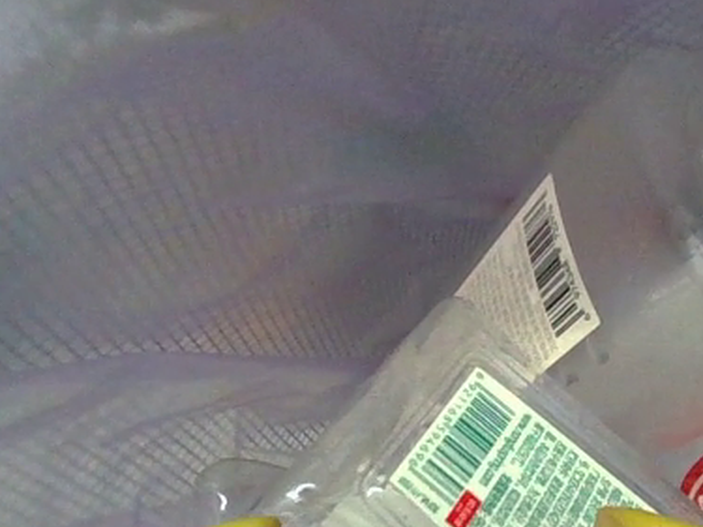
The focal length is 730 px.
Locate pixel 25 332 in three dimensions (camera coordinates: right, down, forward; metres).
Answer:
(-0.057, 0.012, 0.134)

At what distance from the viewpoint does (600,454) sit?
0.117m

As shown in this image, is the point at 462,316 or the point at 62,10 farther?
the point at 462,316

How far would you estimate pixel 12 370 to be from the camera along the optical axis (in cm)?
13.9

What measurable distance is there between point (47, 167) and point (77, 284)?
0.096 feet

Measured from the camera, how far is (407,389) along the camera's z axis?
12.0 cm

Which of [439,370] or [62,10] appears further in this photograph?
[439,370]

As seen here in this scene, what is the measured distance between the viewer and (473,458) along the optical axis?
0.364 ft

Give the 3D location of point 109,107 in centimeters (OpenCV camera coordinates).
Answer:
(-3.4, -2.2, 10.7)

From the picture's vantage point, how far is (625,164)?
12.7 centimetres

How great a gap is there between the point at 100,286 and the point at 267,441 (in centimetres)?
7.2

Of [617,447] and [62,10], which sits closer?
[62,10]

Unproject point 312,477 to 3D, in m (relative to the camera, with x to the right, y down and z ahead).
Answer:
(-0.006, 0.033, 0.114)

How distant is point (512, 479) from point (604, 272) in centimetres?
4.1

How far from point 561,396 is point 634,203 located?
36mm

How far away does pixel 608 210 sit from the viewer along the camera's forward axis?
0.127m

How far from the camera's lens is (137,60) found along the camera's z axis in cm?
10.0

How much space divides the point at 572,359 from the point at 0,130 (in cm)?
9.9

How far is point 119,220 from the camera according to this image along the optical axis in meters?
0.127

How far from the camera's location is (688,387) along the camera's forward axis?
0.427 feet

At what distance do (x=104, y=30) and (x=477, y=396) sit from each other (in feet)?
0.246
